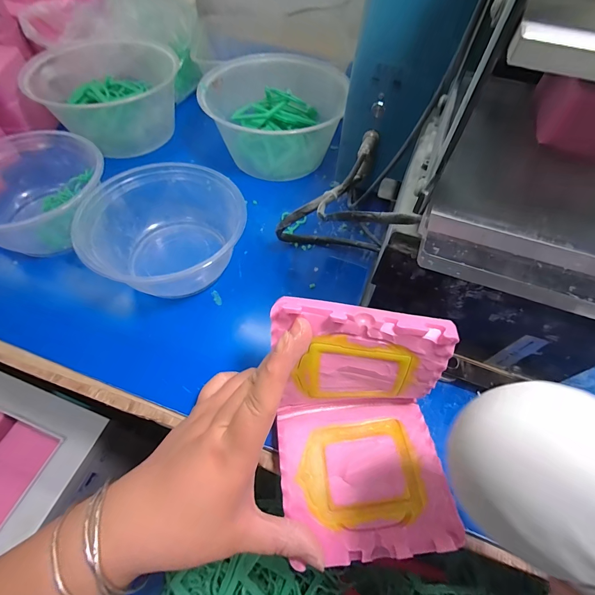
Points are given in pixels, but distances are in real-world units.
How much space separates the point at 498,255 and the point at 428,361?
7.7 centimetres

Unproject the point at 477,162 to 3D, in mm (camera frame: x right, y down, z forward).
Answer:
(91, -68, 163)

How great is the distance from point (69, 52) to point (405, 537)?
60.3 centimetres

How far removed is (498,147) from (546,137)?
0.85 inches

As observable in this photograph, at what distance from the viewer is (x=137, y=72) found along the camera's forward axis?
16.88 inches

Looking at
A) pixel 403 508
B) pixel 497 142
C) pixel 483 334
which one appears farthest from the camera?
pixel 483 334

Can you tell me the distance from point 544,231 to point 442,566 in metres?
0.32

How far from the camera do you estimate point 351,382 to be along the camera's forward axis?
0.21 meters

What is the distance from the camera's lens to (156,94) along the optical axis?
35.6 cm

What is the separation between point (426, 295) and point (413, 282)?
1.5 cm

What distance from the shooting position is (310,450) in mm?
216

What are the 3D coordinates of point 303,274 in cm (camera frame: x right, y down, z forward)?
(0.6, -2.2, 31.1)

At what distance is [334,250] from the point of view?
33.1 centimetres

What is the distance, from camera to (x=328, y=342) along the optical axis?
18.8 cm

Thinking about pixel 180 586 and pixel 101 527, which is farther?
pixel 180 586

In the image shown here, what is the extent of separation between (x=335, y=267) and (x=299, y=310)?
0.484 ft

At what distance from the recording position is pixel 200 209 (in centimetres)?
32.2

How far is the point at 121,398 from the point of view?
0.25 meters

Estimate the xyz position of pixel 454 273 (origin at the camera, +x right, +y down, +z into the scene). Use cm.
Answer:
(6.4, -1.0, 13.2)

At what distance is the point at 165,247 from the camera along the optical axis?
0.32m

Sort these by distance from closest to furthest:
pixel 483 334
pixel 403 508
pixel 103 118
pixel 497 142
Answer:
pixel 497 142
pixel 403 508
pixel 483 334
pixel 103 118

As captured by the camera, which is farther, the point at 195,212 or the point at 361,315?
the point at 195,212
